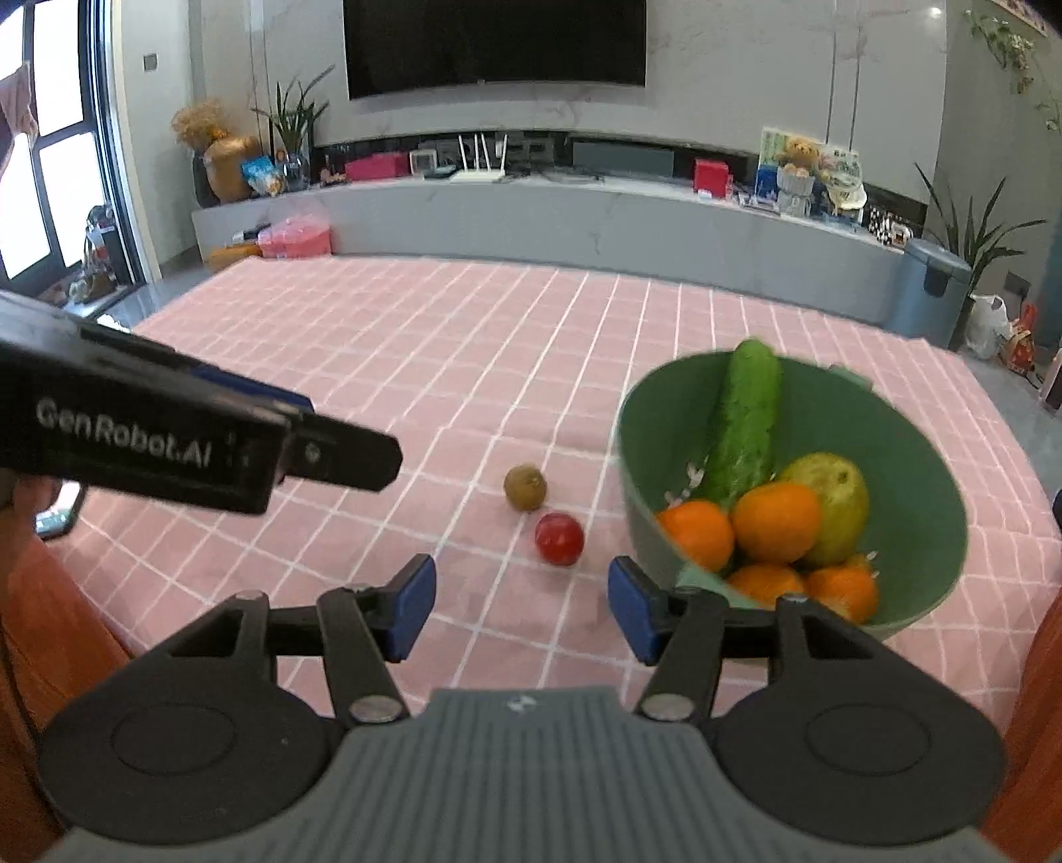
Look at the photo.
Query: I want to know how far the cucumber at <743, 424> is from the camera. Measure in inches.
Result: roughly 10 inches
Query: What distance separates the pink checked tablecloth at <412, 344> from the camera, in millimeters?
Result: roughly 459 millimeters
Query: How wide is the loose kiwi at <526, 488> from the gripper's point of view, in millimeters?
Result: roughly 26 millimeters
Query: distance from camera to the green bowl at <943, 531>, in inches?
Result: roughly 7 inches
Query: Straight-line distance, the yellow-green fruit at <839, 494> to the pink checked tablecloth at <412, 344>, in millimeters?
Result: roughly 382 millimeters
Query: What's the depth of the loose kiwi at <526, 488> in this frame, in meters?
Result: roughly 0.29 meters
